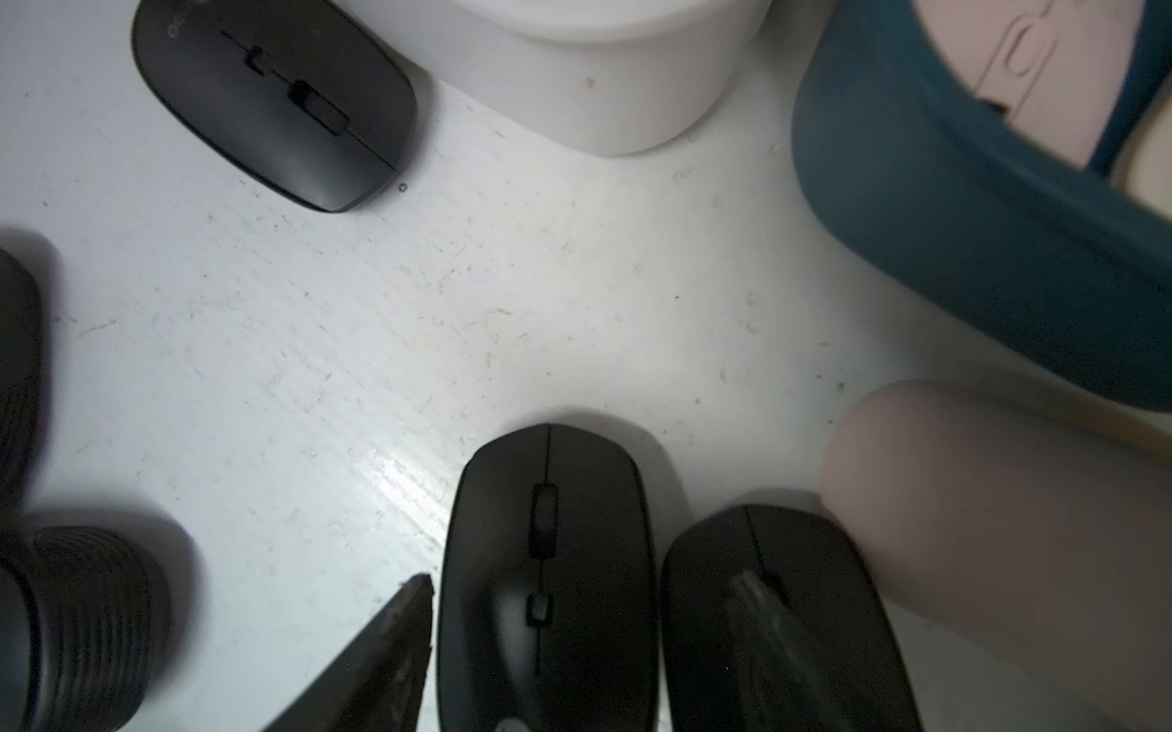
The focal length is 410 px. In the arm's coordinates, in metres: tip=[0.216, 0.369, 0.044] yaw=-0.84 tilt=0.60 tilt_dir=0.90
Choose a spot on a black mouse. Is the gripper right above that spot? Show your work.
Black mouse: pixel (547, 559)
Where the gripper would land: (586, 587)
Error right in the picture ≈ -0.010 m
Error up in the picture ≈ 0.006 m
Picture right, in the arm's axes = (cos(yaw), sin(yaw)) = (cos(-0.84), sin(-0.84)) = (0.667, -0.745)
Picture up, in the arm's axes = (-sin(yaw), cos(yaw)) = (0.745, 0.667)
Move = error right × picture right + error up × picture up = -0.010 × (0.667, -0.745) + 0.006 × (0.745, 0.667) = (-0.002, 0.011) m
New position = tip + move = (0.216, 0.369) + (-0.002, 0.011) = (0.214, 0.380) m
Length of the move = √((-0.002)² + 0.011²) = 0.011 m
Lined up (within 0.02 m)? 0.011 < 0.02, so yes
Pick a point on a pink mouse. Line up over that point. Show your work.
Pink mouse: pixel (989, 505)
Where the gripper would land: (586, 587)
Error right in the picture ≈ 0.091 m
Error up in the picture ≈ 0.021 m
Picture right, in the arm's axes = (cos(yaw), sin(yaw)) = (cos(-0.84), sin(-0.84)) = (0.667, -0.745)
Picture up, in the arm's axes = (-sin(yaw), cos(yaw)) = (0.745, 0.667)
Move = error right × picture right + error up × picture up = 0.091 × (0.667, -0.745) + 0.021 × (0.745, 0.667) = (0.076, -0.054) m
New position = tip + move = (0.216, 0.369) + (0.076, -0.054) = (0.292, 0.315) m
Length of the move = √(0.076² + (-0.054)²) = 0.093 m
Lined up already (within 0.02 m)? 0.093 ≥ 0.02, so no
